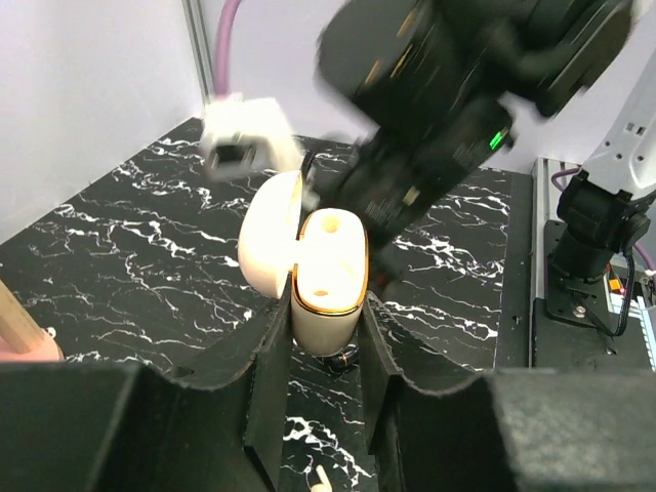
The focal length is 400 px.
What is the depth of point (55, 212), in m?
0.648
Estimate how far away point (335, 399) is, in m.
0.411
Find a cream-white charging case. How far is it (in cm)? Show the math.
Pixel: (326, 260)
Opposite edges: (256, 192), (357, 317)
Size in the image = sqrt((357 - 256)^2 + (317 - 192)^2) = 161 px
Actual size ≈ 5.1 cm
Depth = focal length * actual size / size in the image = 400 * 5.1 / 161 = 12.7 cm
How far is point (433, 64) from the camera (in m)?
0.169
